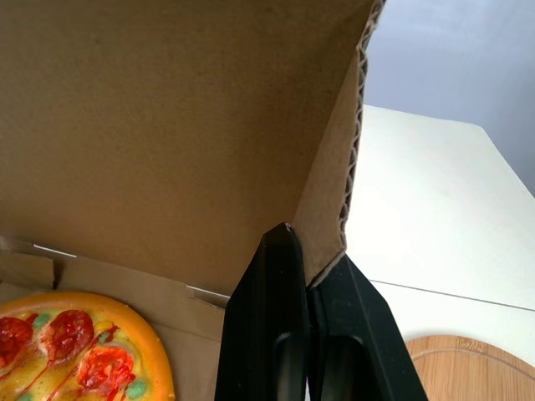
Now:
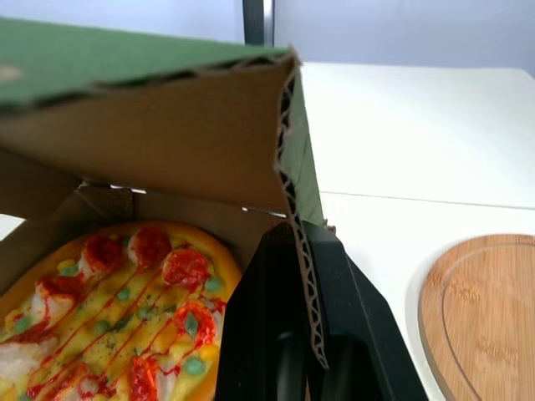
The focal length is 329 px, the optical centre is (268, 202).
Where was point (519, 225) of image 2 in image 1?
[450, 319]
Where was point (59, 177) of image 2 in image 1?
out of view
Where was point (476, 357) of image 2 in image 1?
out of view
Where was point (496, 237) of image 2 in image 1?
[427, 337]
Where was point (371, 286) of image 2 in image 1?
on the gripper
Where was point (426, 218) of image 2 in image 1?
hidden
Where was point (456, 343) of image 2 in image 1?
out of view
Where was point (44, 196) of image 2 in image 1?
out of view
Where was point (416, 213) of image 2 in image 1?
hidden
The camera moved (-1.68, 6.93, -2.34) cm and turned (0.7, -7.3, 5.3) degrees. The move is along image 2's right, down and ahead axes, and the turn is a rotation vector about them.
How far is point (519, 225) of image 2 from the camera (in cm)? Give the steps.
Match in image 1: (450, 319)
Lens distortion: small
Corrected for the turn = (450, 319) rotated by (-0.7, 7.3, -5.3) degrees = (522, 313)
Shift in y = 313 − 225 = 88 px
Pixels from centre = 313 − 202 = 111 px
Depth = (focal length × move down − pixels from centre × move ahead) ÷ shift = (329 × 6.93 − 111 × (-2.34)) ÷ 88 = (2279.97 − (-259.74)) ÷ 88 = 2539.71 ÷ 88 = 28.9 cm
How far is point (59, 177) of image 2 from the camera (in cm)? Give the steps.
Match in image 1: out of view, so can't triangulate
Depth ≈ 22.7 cm
